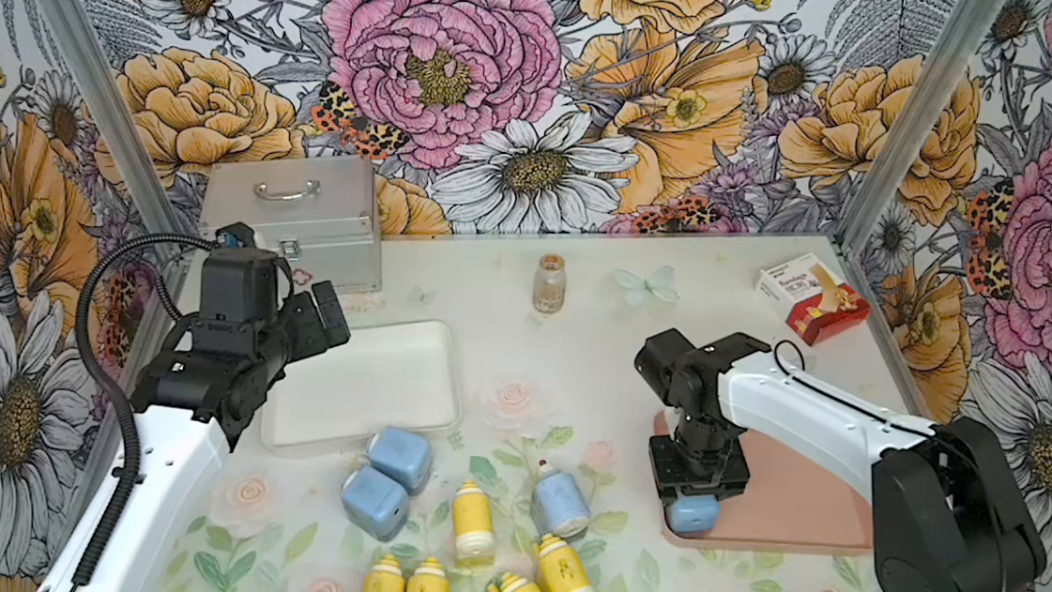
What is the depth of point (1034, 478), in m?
0.875
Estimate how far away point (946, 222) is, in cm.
103.3
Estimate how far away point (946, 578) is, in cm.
46.8
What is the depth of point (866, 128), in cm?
110.9
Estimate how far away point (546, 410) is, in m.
1.022
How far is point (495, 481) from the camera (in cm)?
95.3
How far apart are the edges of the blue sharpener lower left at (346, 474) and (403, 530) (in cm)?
9.7
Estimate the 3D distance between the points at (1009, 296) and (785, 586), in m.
0.467
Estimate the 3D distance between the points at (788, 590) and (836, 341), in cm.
41.3
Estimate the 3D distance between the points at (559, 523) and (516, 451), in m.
0.160
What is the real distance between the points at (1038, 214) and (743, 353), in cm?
48.9
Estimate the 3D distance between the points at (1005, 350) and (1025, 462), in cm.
14.1
